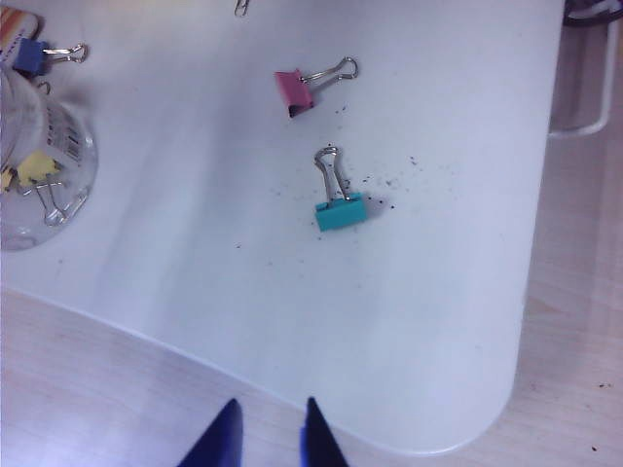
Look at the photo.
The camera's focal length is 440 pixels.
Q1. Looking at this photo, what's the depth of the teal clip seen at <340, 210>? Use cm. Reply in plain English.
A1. Along the camera's viewing axis, the teal clip seen at <340, 210> is 22.7 cm out.

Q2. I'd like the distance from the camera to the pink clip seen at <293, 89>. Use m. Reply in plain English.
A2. The pink clip seen at <293, 89> lies at roughly 0.259 m from the camera.

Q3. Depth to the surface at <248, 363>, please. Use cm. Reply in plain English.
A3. The camera sees the surface at <248, 363> at a depth of 22.8 cm.

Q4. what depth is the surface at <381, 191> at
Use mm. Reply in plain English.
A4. In this image, the depth of the surface at <381, 191> is roughly 240 mm.

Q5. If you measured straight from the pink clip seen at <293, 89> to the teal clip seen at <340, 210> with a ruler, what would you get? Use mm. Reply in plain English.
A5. The real-world distance between the pink clip seen at <293, 89> and the teal clip seen at <340, 210> is approximately 83 mm.

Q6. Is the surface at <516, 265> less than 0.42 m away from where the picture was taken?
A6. Yes.

